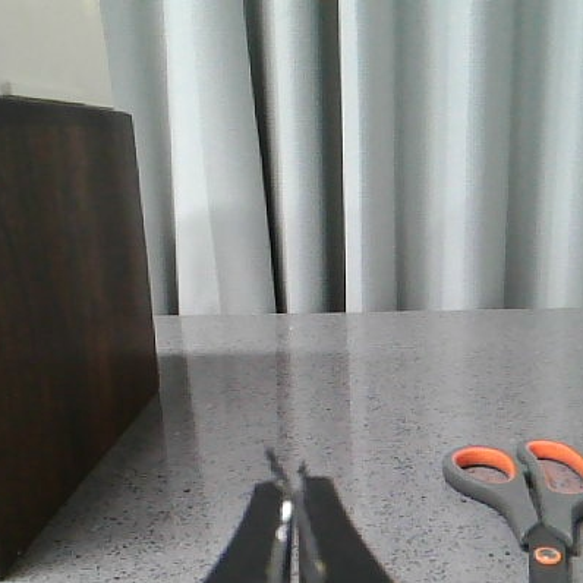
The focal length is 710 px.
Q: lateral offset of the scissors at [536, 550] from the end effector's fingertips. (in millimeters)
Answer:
Close to 106 millimeters to the right.
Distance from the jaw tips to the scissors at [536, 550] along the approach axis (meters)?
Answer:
I'd say 0.158 meters.
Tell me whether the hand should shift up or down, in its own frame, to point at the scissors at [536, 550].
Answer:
It's down.
